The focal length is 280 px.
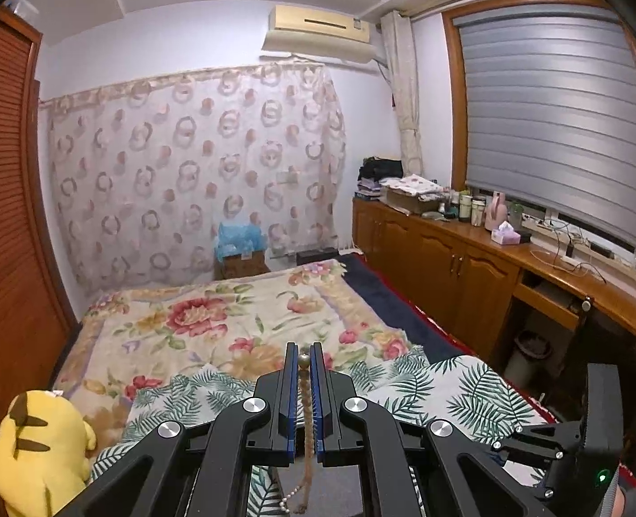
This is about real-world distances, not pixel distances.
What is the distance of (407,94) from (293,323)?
191.7cm

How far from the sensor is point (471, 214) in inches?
61.64

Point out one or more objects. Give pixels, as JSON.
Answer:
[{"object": "yellow plush toy", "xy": [41, 452]}]

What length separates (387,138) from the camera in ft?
7.371

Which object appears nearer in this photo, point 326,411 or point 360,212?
point 326,411

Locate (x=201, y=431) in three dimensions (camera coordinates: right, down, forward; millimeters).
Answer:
(-35, 52, 66)

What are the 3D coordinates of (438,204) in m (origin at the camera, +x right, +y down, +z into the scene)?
(0.809, -0.373, 1.697)

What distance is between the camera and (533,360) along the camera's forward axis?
3.554 feet

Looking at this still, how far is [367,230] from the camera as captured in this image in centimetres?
220.9

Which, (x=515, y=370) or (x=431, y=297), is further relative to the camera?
(x=431, y=297)

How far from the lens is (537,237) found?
123.9 cm

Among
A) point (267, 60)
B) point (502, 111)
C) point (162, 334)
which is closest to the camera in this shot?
point (162, 334)

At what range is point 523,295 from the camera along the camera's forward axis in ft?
3.377

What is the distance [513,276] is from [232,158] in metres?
1.898

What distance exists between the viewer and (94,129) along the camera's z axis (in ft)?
4.189

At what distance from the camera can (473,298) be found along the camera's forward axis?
1.323 metres

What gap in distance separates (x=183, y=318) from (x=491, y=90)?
2268mm

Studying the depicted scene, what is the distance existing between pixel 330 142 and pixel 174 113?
3.935 feet
